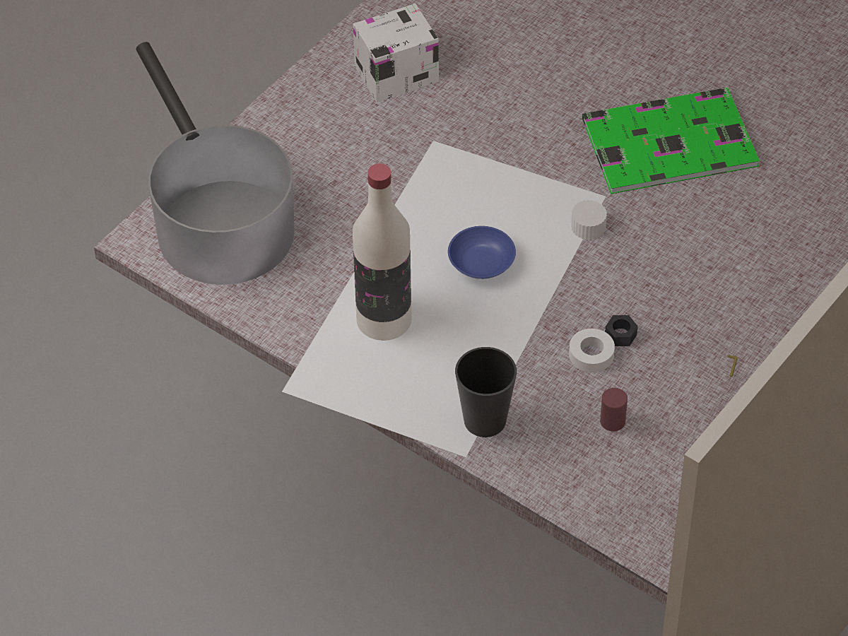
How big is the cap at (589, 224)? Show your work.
Physical size ≈ 5.6 cm
Edge pixels: (589, 200), (589, 239)
Size in the image = 239 - 200 = 39 px
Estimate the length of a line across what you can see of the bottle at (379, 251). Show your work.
Physical size ≈ 7.5 cm
Edge pixels: (353, 253), (409, 250)
Size in the image = √((409 - 353)² + (253 - 250)²) = 56 px
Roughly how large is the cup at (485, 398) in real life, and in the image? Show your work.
Physical size ≈ 12.2 cm
Edge pixels: (485, 347), (485, 437)
Size in the image = 437 - 347 = 90 px
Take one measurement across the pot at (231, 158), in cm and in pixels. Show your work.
Physical size ≈ 18.8 cm
Edge pixels: (151, 166), (286, 154)
Size in the image = √((286 - 151)² + (166 - 154)²) = 136 px
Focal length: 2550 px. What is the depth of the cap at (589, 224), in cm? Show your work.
Distance from the camera = focal length · physical size / size in the image = 2550 · 5.6 / 39 = 366.2 cm
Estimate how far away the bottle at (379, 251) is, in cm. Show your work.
Distance from the camera = focal length · physical size / size in the image = 2550 · 7.5 / 56 = 341.5 cm
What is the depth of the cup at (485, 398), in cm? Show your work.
Distance from the camera = focal length · physical size / size in the image = 2550 · 12.2 / 90 = 345.7 cm
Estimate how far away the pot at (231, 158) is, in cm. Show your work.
Distance from the camera = focal length · physical size / size in the image = 2550 · 18.8 / 136 = 352.5 cm
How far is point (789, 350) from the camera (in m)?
3.078
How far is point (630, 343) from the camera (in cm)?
348.5
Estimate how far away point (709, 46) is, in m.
3.847
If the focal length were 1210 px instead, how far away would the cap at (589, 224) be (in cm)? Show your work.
Distance from the camera = focal length · physical size / size in the image = 1210 · 5.6 / 39 = 173.7 cm
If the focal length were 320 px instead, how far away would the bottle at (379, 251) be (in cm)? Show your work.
Distance from the camera = focal length · physical size / size in the image = 320 · 7.5 / 56 = 42.9 cm
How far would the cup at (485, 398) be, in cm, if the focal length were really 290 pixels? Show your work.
Distance from the camera = focal length · physical size / size in the image = 290 · 12.2 / 90 = 39.3 cm
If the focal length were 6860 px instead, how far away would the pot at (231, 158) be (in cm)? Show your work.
Distance from the camera = focal length · physical size / size in the image = 6860 · 18.8 / 136 = 948.3 cm
